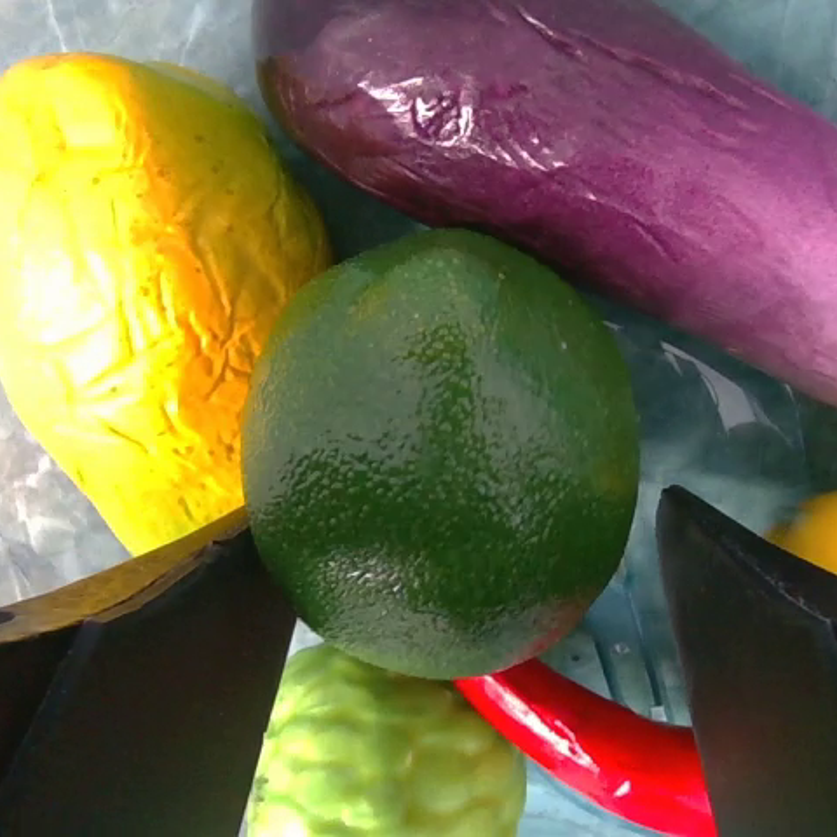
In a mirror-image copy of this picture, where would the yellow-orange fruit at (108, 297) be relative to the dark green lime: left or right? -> Right
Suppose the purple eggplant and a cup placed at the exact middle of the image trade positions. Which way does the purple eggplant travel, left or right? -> Left
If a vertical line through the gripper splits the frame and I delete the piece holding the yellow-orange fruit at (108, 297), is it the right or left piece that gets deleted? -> Left
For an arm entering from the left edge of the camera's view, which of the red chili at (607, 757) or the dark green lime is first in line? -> The dark green lime
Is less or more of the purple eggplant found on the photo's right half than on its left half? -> More
